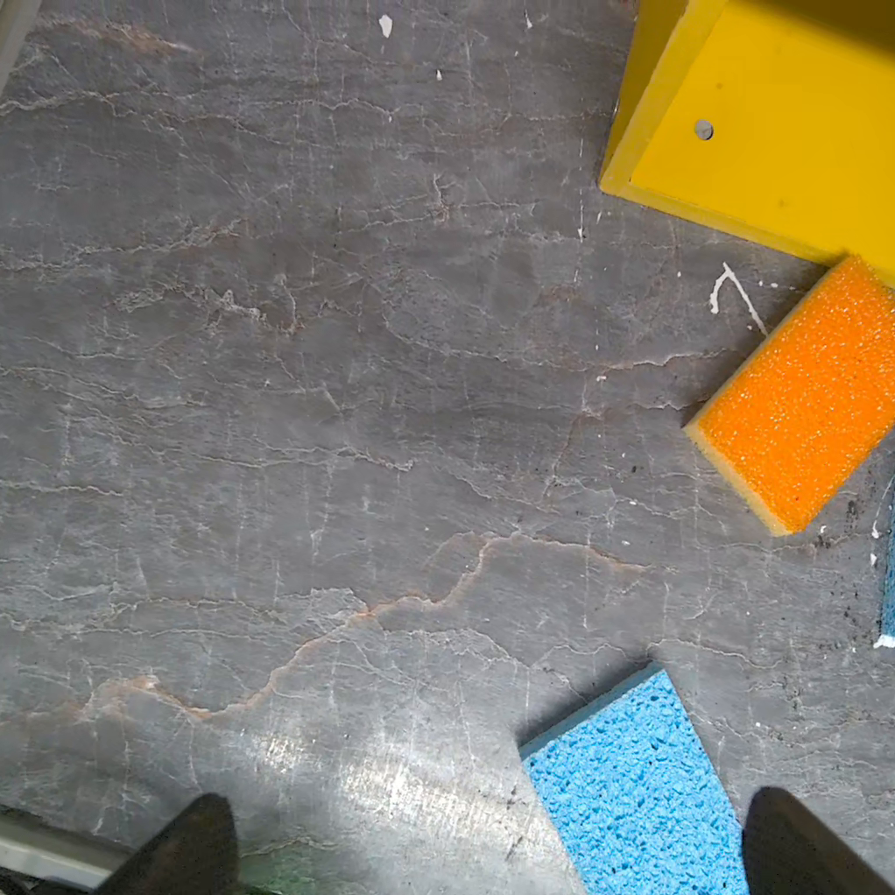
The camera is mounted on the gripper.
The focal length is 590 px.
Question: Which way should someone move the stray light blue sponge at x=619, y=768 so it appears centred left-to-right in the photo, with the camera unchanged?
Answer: left

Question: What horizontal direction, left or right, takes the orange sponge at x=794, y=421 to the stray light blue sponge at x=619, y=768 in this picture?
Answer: left

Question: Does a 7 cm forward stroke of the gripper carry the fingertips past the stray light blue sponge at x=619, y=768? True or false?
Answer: False

